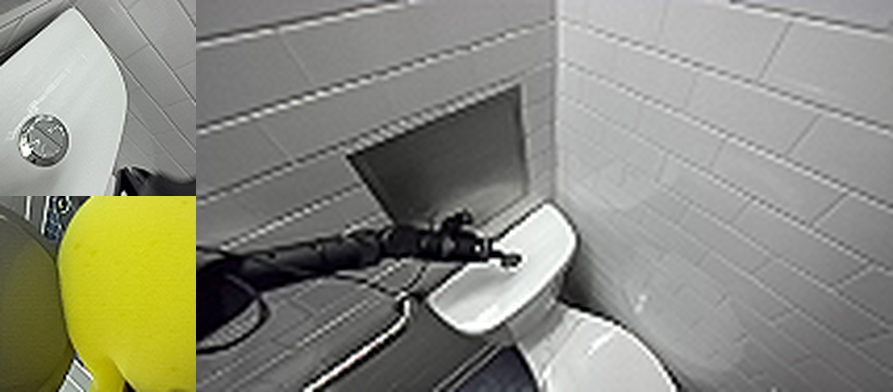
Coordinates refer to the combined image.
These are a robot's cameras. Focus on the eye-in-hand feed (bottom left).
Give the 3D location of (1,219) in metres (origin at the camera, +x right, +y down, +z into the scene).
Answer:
(-0.051, -0.040, 0.116)

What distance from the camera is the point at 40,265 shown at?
0.126 meters

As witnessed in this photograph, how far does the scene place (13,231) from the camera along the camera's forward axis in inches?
4.70

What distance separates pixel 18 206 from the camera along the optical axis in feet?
3.113

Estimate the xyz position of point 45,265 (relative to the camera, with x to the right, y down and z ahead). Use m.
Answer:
(-0.031, -0.017, 0.128)

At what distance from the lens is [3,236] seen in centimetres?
11.5

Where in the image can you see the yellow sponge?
[172,287]

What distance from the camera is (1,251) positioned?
0.114m

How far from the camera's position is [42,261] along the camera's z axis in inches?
5.03

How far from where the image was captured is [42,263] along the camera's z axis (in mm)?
127

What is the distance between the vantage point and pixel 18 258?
0.118m
